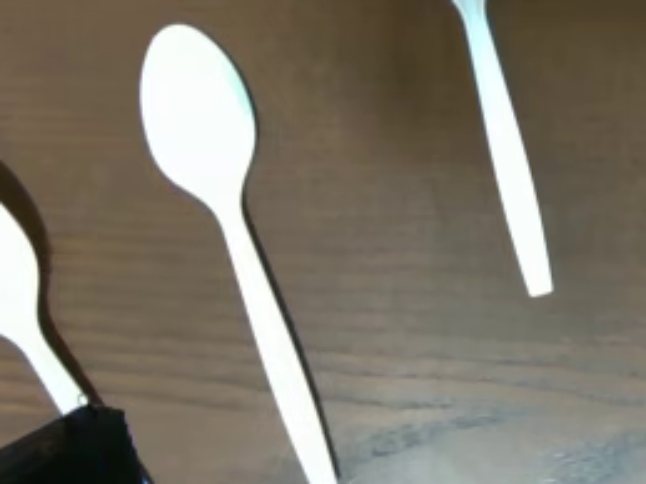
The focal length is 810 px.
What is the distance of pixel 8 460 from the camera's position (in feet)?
0.284

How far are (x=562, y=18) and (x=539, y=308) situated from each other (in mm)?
100

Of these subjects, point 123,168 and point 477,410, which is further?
point 123,168

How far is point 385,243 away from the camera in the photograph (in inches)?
11.09

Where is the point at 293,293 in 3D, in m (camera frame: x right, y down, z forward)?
(-0.009, 0.017, 0.290)

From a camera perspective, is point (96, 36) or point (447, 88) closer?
point (447, 88)

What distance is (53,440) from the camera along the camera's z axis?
9.1 cm

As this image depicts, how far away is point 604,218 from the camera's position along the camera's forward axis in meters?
0.264

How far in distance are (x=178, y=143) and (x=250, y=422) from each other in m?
0.099

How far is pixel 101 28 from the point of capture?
11.91 inches

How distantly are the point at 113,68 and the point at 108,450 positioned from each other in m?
0.223

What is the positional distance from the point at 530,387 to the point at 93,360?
0.150 meters

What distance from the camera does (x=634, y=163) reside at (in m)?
0.261

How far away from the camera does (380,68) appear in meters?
0.280

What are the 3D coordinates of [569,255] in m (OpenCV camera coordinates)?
(0.084, 0.005, 0.267)

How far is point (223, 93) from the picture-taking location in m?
0.291

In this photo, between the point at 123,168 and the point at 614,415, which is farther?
the point at 123,168

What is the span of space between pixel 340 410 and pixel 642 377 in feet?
0.338

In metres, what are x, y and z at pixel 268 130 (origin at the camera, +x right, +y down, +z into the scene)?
(-0.018, -0.039, 0.290)

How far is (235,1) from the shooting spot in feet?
0.956

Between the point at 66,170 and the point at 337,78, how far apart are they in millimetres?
100
